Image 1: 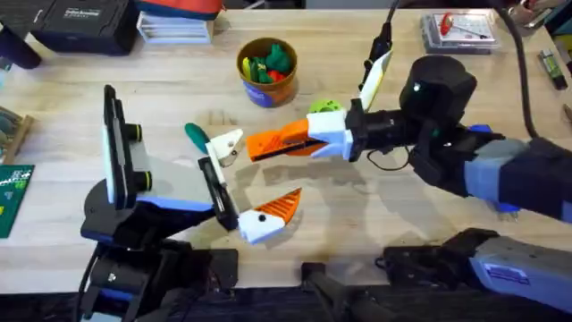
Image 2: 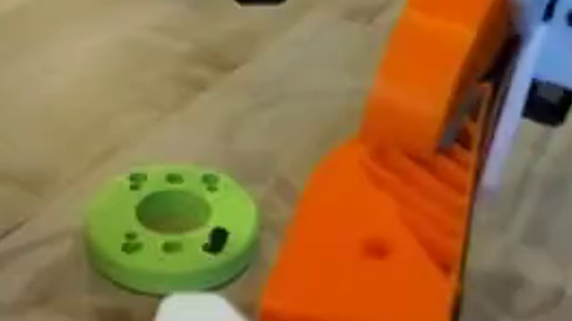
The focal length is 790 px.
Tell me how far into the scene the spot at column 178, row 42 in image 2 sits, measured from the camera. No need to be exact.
61 centimeters
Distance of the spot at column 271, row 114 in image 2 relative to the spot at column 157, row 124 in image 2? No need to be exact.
8 centimeters
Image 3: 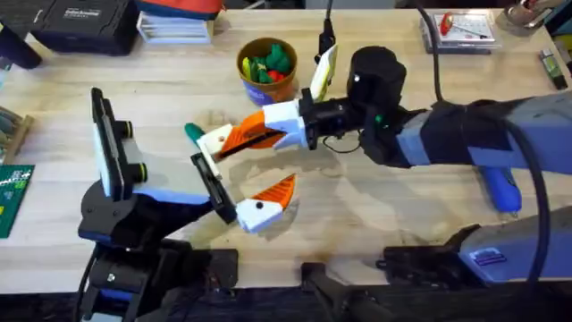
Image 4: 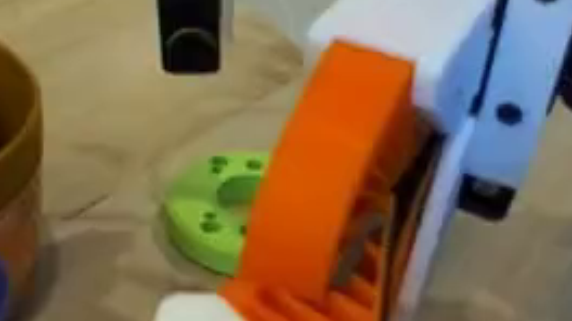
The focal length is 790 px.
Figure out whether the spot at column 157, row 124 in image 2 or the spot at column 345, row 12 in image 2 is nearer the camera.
the spot at column 157, row 124 in image 2
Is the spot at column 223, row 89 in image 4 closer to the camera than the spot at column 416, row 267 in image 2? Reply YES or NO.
NO
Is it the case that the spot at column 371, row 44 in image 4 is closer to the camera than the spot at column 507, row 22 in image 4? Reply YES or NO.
YES
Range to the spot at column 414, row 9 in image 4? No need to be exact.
17 centimeters
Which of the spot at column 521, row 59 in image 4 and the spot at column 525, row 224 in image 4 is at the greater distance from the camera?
the spot at column 525, row 224 in image 4
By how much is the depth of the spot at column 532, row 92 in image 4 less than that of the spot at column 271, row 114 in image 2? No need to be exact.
32 centimeters
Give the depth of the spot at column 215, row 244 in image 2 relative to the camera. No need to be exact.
39 centimeters
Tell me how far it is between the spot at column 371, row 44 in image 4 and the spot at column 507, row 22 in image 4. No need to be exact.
7 centimeters
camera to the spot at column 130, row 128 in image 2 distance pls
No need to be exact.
51 centimeters
